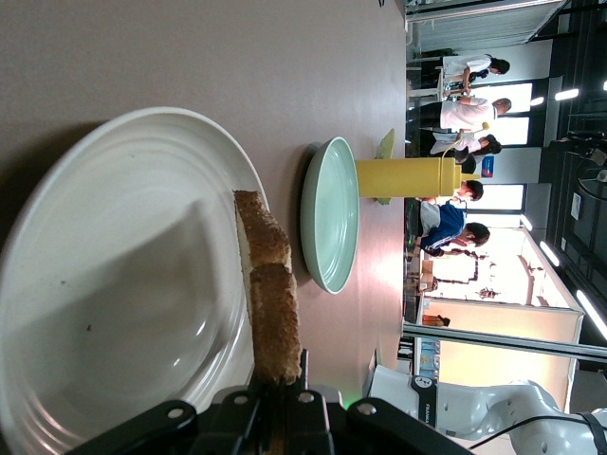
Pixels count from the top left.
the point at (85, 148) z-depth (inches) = 5.6
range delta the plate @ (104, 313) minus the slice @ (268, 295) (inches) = 1.7
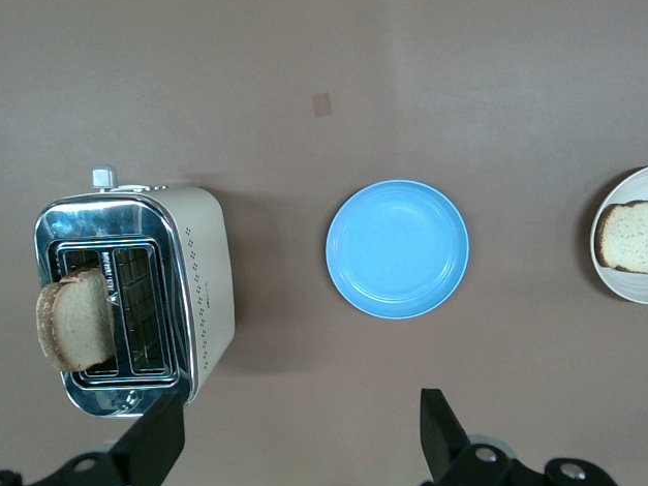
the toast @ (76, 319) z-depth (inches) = 15.7
